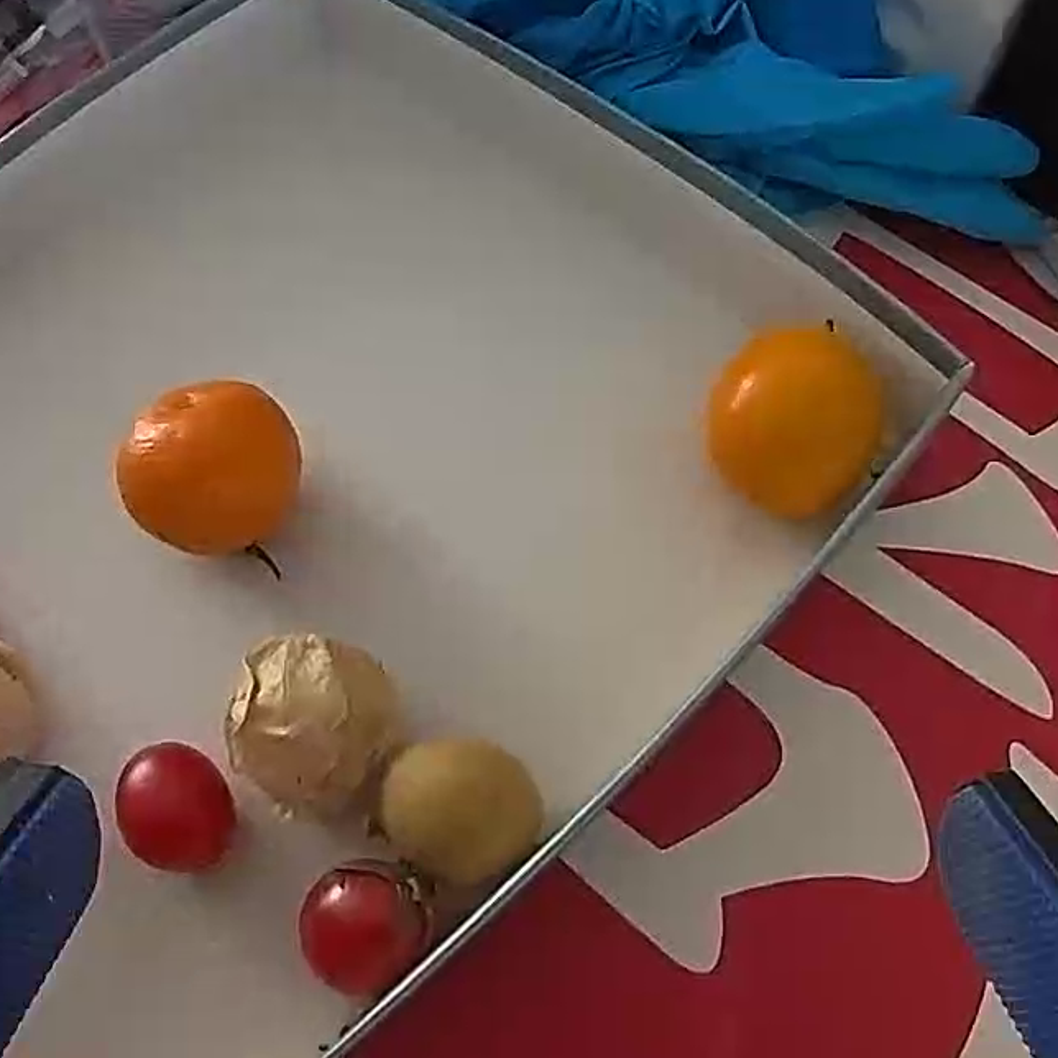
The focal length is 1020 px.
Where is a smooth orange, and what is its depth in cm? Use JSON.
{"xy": [206, 467], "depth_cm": 18.1}
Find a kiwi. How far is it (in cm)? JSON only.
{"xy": [462, 815], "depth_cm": 15.6}
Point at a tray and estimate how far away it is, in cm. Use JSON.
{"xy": [488, 289], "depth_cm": 23.0}
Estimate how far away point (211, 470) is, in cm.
18.1
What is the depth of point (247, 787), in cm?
17.9
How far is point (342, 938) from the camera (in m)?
0.149
